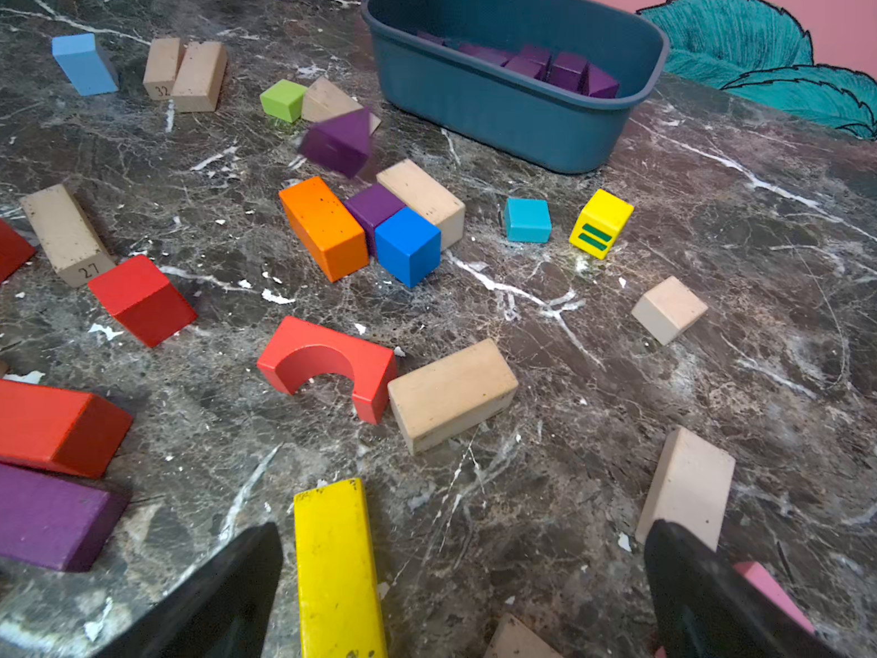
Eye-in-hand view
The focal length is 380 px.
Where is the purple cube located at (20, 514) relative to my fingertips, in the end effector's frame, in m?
In the end effector's frame, the offset from the fingertips to the purple cube located at (20, 514) is 0.182 metres left, 0.044 metres down and 0.044 metres forward.
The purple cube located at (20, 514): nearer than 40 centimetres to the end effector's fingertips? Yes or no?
yes
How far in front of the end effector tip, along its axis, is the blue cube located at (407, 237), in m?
The blue cube located at (407, 237) lies ahead of the gripper tips, along the gripper axis, by 0.169 metres.
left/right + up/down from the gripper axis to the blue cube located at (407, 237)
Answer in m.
The sideways and vertical offset from the gripper's axis to the blue cube located at (407, 237) is 0.032 metres left and 0.033 metres up.
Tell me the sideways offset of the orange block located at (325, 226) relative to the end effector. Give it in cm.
Lining my fingers up with the orange block located at (325, 226) takes a sideways move of 8.3 centimetres left.
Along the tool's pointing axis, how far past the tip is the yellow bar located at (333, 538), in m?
Along where the gripper points, the separation between its tips and the yellow bar located at (333, 538) is 0.044 metres.
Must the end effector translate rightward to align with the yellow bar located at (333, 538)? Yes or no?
no
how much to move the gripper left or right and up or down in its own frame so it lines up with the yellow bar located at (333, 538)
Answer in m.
The sideways and vertical offset from the gripper's axis to the yellow bar located at (333, 538) is 0.054 metres left and 0.057 metres down.
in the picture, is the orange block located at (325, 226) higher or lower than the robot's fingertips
The orange block located at (325, 226) is higher in the picture.
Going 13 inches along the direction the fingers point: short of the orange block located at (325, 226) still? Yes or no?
no
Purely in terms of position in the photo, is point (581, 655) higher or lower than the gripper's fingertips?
In the photo, point (581, 655) appears lower than the gripper's fingertips.
